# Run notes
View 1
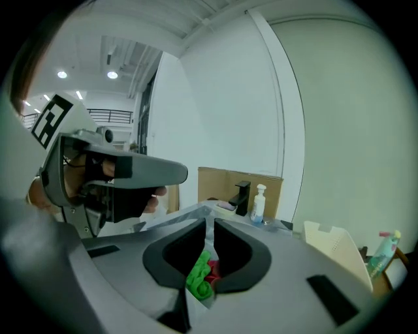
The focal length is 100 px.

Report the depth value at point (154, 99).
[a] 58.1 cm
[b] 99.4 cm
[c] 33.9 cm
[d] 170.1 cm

[d] 170.1 cm

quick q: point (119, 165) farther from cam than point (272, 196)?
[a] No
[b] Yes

[a] No

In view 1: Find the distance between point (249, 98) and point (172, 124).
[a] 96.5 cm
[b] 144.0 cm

[a] 96.5 cm

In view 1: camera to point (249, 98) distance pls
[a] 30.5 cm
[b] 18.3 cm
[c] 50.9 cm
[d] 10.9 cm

[c] 50.9 cm

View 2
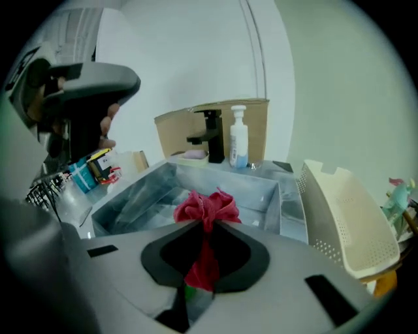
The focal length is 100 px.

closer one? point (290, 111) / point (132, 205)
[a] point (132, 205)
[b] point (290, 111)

[b] point (290, 111)

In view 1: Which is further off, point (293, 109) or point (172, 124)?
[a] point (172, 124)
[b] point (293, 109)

[a] point (172, 124)

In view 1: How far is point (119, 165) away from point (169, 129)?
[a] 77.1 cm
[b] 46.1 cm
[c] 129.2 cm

[c] 129.2 cm

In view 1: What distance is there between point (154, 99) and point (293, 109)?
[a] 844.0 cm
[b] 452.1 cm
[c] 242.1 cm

[c] 242.1 cm

